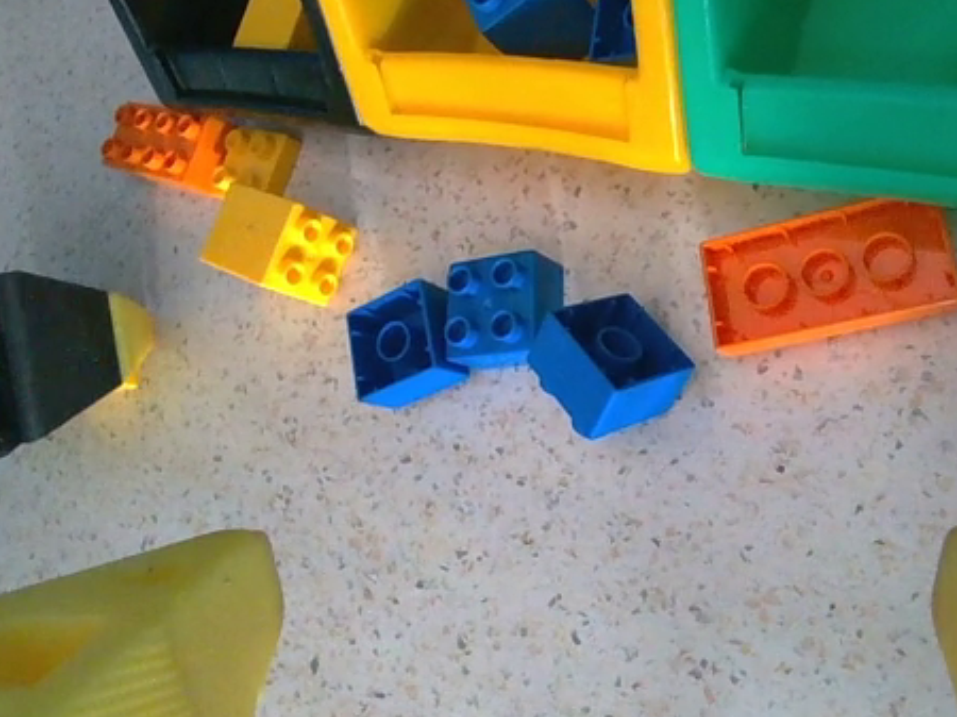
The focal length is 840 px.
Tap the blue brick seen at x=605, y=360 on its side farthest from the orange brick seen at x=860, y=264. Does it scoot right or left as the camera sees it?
right
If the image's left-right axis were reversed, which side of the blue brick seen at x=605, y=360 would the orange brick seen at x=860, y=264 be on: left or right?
left
